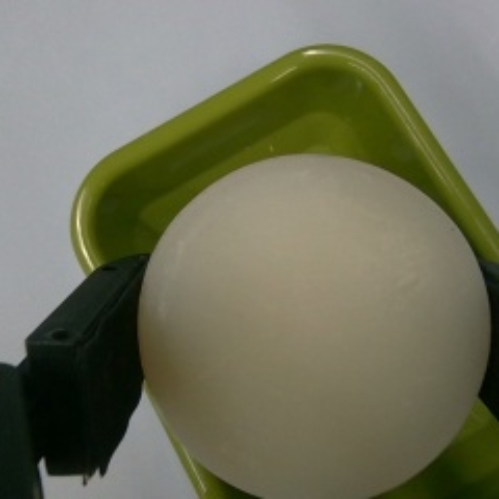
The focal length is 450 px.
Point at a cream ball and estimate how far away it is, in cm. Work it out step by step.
Location: (312, 317)
Endpoints: (140, 326), (489, 326)
Span in pixels = 489 - 140 = 349 px
Real span ≈ 6.1 cm
Depth = focal length × real span / span in pixels = 450 × 6.1 / 349 = 7.9 cm
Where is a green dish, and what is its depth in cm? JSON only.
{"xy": [323, 102], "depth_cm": 12.5}
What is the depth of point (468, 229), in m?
0.11
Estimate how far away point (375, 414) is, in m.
0.07
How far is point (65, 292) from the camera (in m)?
0.15
